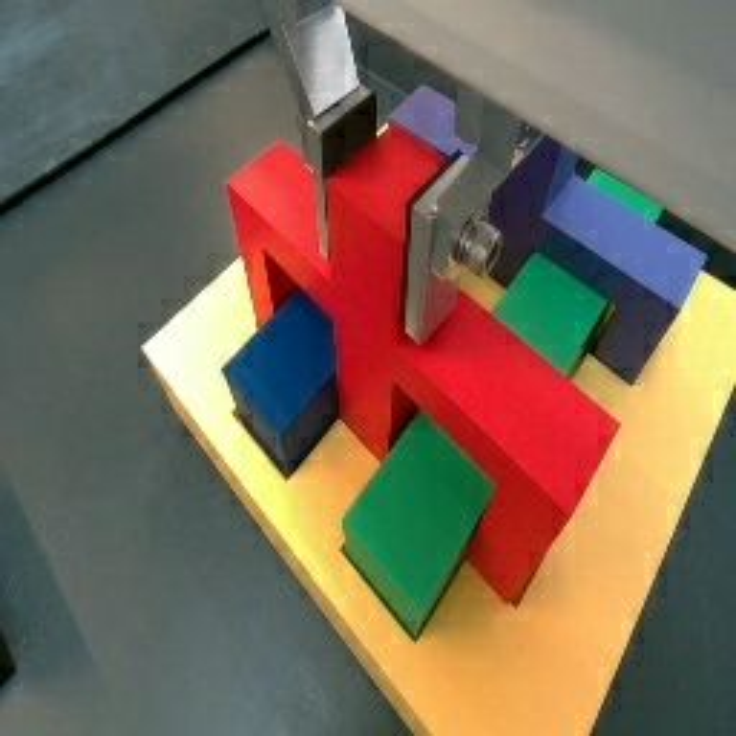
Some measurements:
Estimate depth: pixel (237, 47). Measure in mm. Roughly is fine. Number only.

450

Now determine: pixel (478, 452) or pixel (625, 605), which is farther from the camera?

pixel (625, 605)

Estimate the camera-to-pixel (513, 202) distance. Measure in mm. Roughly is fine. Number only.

214

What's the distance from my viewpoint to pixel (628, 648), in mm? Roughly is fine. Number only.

213

